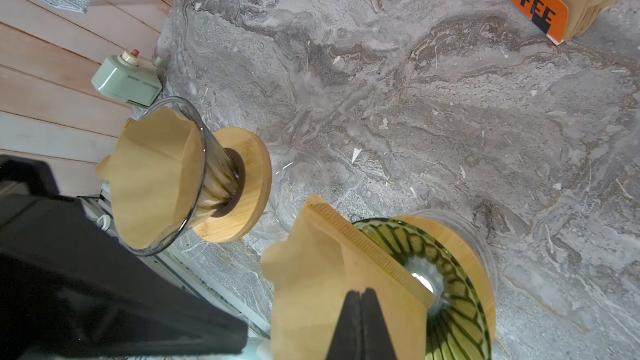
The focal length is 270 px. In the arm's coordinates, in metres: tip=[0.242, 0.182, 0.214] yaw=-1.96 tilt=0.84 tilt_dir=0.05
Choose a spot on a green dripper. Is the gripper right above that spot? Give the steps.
Green dripper: pixel (456, 323)
Going straight down, the gripper lands at: (445, 255)
Gap right in the image: about 0.025 m
Gap up in the image: about -0.018 m
Image right, in the arm's axes = (cos(yaw), sin(yaw)) = (cos(-1.96), sin(-1.96)) = (-0.379, -0.925)
Image up, in the arm's axes = (-sin(yaw), cos(yaw)) = (0.925, -0.379)
Move = gap right * image right + gap up * image up = 0.025 * (-0.379, -0.925) + (-0.018) * (0.925, -0.379) = (-0.026, -0.016) m
New position = tip + move = (0.242, 0.182) + (-0.026, -0.016) = (0.216, 0.166) m
Length of the move = sqrt((-0.026)^2 + (-0.016)^2) = 0.031 m
Lined up (within 0.02 m)? 0.031 >= 0.02, so no
